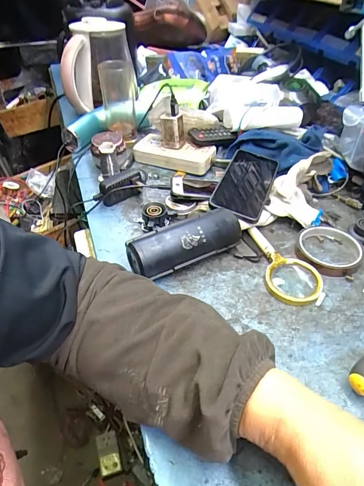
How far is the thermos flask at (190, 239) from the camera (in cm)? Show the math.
Opposite edges: (129, 265), (239, 223)
Physical size ≈ 15.7 cm
Apparent size = sqrt((239 - 129)^2 + (265 - 223)^2) = 118 px
Focal length ≈ 340 px
Depth = focal length * physical size / apparent size = 340 * 15.7 / 118 = 45.2 cm
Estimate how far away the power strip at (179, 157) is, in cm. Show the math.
Opposite edges: (133, 146), (212, 162)
Physical size ≈ 15.5 cm
Apparent size = sqrt((212 - 133)^2 + (162 - 146)^2) = 81 px
Depth = focal length * physical size / apparent size = 340 * 15.5 / 81 = 65.1 cm
